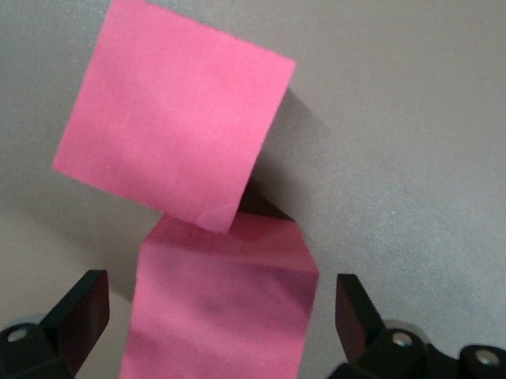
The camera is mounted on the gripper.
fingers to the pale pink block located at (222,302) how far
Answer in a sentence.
The gap between the jaw tips and the pale pink block located at (222,302) is about 0.04 m.
